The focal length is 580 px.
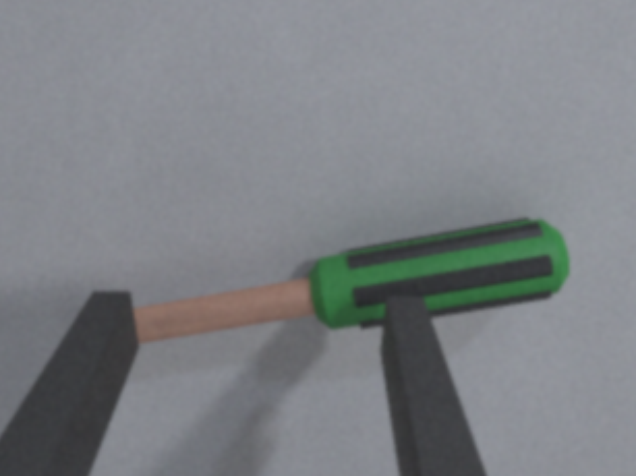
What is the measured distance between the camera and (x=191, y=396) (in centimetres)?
17.3

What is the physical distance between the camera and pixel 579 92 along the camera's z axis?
12.8cm

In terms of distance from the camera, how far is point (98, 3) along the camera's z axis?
11.5 cm

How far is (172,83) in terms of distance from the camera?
124 mm

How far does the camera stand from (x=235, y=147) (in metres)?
0.132

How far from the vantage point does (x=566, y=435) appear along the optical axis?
18.6 centimetres

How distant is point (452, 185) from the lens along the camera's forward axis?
0.139m

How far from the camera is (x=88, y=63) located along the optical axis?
0.122 m

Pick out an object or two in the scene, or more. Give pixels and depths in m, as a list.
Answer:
- screwdriver [380, 272]: 0.133 m
